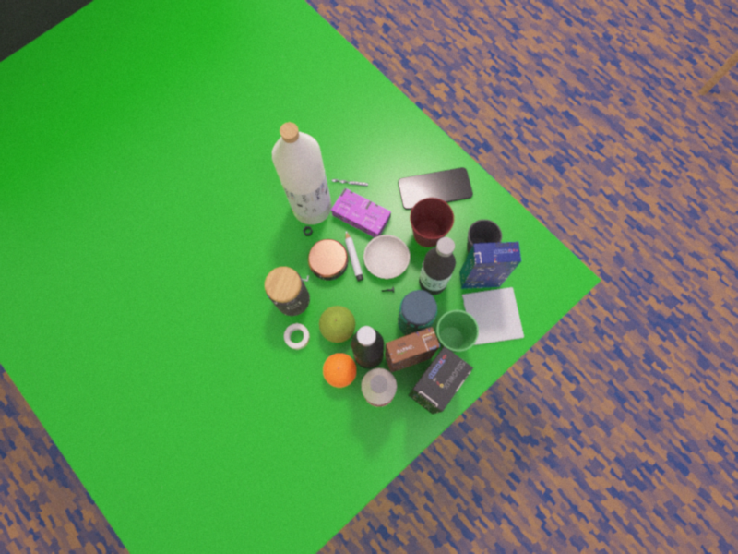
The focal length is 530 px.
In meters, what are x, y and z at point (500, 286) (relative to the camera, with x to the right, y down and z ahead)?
(0.279, 0.021, 1.116)

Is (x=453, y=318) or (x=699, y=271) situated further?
(x=699, y=271)

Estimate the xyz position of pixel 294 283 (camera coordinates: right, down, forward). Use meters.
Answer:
(-0.140, 0.013, 0.992)

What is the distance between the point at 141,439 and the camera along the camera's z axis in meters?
1.044

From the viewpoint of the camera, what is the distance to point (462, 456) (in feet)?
5.423

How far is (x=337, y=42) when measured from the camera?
1.295 meters

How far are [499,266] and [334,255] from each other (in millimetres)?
343

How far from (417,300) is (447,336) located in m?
0.162

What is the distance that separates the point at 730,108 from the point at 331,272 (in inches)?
70.69

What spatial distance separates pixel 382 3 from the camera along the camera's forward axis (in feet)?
7.022

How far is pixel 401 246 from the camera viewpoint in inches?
44.45

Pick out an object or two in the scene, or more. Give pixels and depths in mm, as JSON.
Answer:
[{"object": "marker", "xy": [353, 258], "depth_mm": 1124}, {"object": "box", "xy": [440, 381], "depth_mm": 887}]

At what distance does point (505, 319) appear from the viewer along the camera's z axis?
3.572 feet

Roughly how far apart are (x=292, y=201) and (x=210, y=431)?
1.598 feet

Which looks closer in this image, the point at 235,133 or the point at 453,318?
the point at 453,318

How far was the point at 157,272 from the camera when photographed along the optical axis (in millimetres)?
1139

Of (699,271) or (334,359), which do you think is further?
(699,271)

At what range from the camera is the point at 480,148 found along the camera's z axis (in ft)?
6.398
